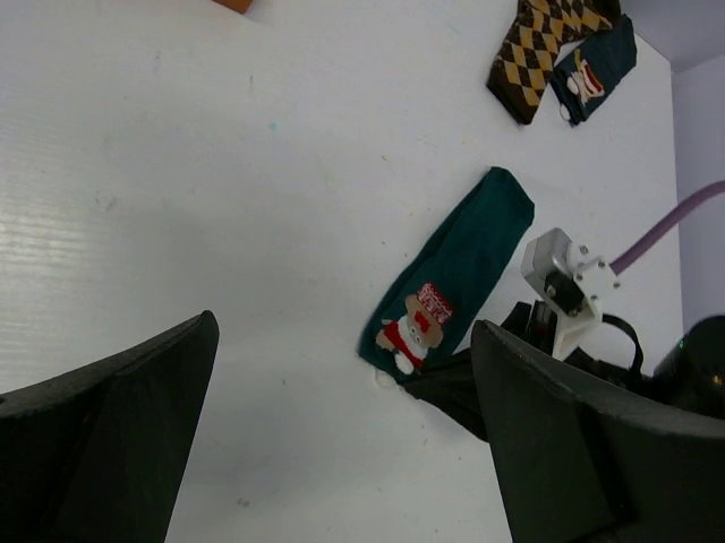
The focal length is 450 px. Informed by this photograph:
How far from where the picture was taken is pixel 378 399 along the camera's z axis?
369mm

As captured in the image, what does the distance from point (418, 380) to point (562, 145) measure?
0.374m

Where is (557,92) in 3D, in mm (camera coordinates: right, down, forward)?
(246, -228, 548)

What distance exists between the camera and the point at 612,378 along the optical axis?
28.8 cm

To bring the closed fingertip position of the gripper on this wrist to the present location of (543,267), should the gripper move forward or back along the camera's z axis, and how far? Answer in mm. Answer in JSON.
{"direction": "forward", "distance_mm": 111}

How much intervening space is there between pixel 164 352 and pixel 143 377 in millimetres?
11

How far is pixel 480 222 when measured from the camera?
439mm

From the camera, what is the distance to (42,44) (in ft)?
0.844

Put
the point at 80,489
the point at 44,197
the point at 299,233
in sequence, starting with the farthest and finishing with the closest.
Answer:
the point at 299,233 → the point at 44,197 → the point at 80,489

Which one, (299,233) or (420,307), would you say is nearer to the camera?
(299,233)

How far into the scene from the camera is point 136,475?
9.8 centimetres

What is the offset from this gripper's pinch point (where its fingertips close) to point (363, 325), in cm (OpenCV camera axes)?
(0.8, 2.4, 21.7)

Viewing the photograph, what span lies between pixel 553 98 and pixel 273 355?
0.469 meters

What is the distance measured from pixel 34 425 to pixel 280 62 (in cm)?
33.3

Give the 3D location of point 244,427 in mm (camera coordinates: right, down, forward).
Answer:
(-81, 106, 305)

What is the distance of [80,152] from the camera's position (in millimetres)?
264

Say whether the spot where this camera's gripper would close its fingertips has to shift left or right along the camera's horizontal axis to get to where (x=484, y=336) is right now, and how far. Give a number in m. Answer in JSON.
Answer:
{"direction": "right", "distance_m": 0.044}

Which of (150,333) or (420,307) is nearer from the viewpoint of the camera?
(150,333)

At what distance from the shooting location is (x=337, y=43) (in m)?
0.373

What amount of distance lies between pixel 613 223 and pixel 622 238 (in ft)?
0.095

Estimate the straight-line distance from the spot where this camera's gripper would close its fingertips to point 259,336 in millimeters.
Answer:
182

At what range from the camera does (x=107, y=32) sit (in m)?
0.276

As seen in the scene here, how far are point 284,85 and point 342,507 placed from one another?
13.06 inches

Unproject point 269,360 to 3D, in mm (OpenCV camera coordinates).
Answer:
(-66, 62, 319)

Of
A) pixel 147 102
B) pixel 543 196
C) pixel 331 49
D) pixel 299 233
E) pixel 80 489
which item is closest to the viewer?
pixel 80 489

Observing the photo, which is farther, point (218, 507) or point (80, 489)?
point (218, 507)

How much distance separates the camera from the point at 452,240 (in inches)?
16.28
